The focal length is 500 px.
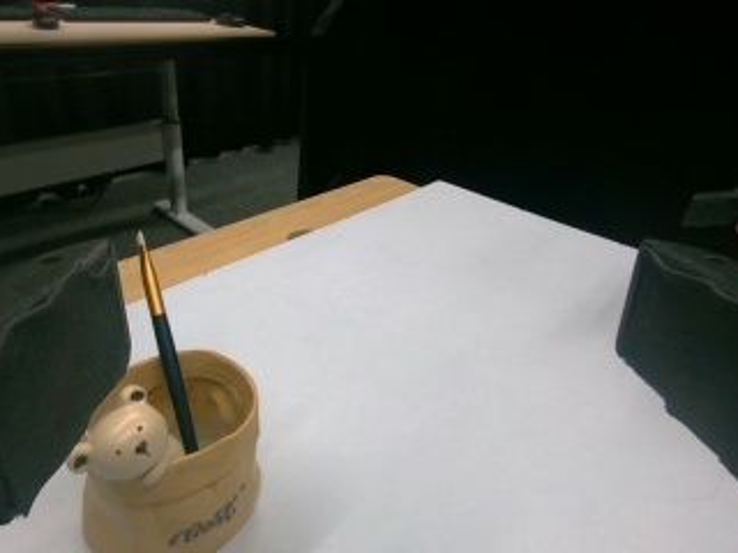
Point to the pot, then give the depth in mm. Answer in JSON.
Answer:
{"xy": [176, 468], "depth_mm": 193}

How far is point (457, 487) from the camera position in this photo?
291 millimetres

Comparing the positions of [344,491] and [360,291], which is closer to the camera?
[344,491]

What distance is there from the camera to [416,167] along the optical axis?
127.1 centimetres

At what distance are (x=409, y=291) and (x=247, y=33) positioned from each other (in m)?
1.174

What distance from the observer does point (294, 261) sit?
1.594 ft

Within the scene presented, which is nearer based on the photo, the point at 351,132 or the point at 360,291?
the point at 360,291

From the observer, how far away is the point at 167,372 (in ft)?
0.752

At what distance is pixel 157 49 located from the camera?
109.7 centimetres

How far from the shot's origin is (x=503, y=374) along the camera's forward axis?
383 millimetres

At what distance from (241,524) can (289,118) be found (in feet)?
8.821

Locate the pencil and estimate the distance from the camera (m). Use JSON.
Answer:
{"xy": [164, 344], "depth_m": 0.231}

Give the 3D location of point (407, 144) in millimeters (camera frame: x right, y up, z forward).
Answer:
(94, 336, 1277)

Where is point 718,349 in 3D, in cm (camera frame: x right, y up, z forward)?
(4.9, -1.0, 7.3)

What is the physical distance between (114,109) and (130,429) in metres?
2.039

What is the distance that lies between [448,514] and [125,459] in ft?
0.578

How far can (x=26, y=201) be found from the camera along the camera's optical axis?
6.137 ft

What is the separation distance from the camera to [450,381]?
1.208ft
